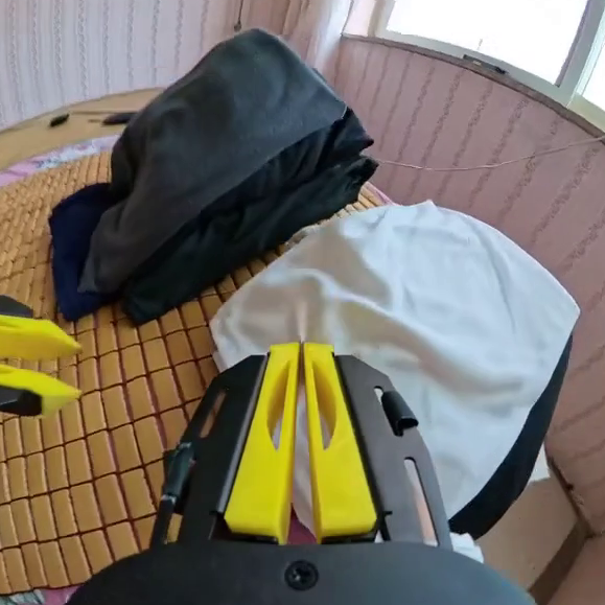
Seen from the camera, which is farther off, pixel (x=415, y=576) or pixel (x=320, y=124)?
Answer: Pixel (x=320, y=124) is the farther one.
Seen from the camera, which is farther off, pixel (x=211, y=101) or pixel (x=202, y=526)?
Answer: Pixel (x=211, y=101) is the farther one.
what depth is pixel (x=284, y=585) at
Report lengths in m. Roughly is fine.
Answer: 0.04 m, roughly.
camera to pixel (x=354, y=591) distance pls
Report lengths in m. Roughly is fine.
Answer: Depth: 0.03 m.
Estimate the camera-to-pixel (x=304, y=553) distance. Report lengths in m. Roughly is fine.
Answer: I'd estimate 0.04 m.
